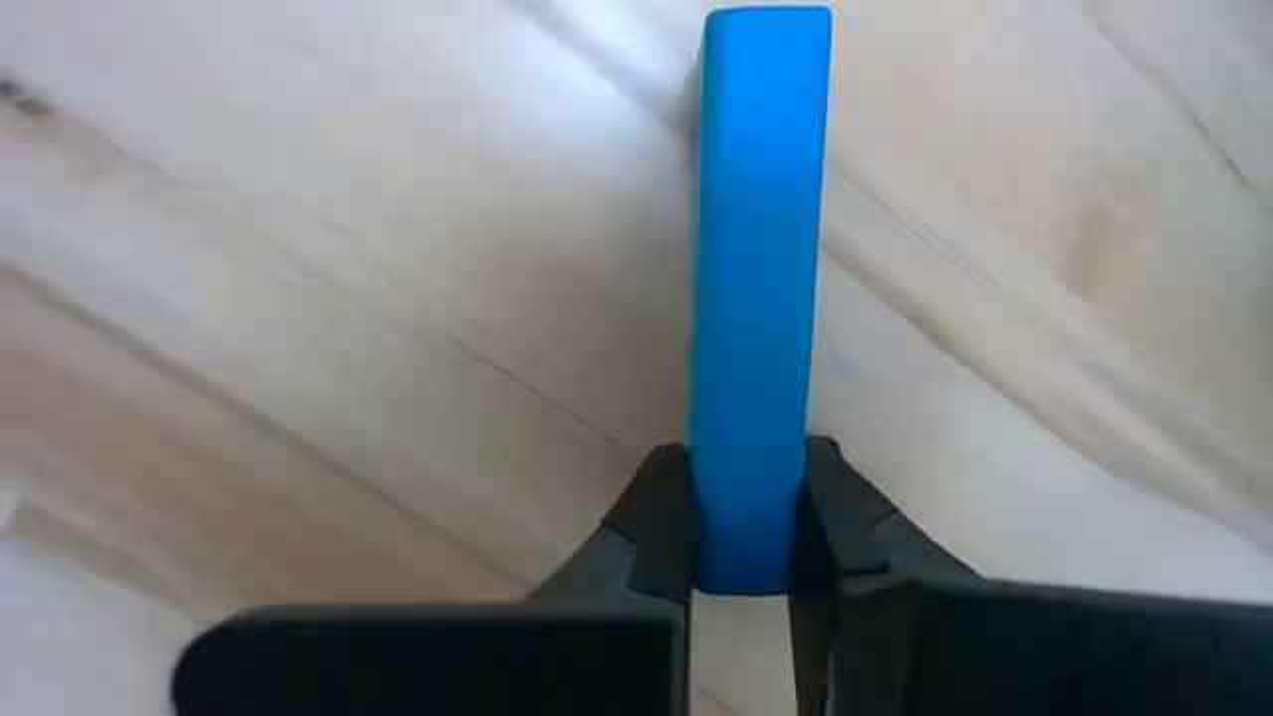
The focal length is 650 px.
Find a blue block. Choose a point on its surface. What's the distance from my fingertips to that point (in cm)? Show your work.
Where the fingertips would meet: at (708, 470), depth ≈ 10.9 cm
Blue block: at (758, 279), depth ≈ 8.0 cm
Forward = object depth - fingertip depth = 8.0 - 10.9 = -2.9 cm
Right of the fingertips ≈ 0.4 cm
Down from the fingertips ≈ -2.9 cm
Total distance = √(forward² + right² + down²) = √((-2.9)² + 0.4² + (-2.9)²) = 4.1 cm
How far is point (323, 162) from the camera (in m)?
0.095
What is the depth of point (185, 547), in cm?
10.8
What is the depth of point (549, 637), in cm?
3.4
